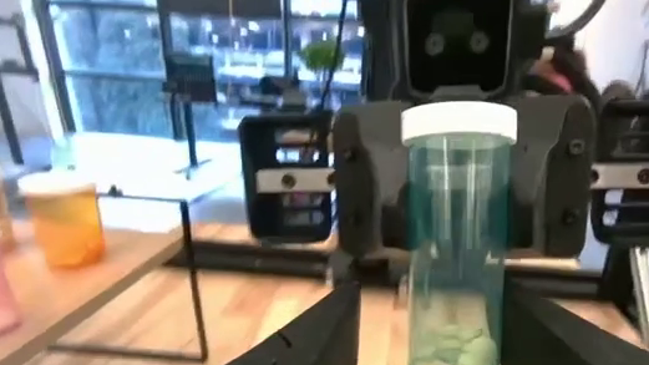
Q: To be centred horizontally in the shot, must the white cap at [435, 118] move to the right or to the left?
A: left
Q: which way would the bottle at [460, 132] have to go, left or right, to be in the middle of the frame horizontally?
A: left
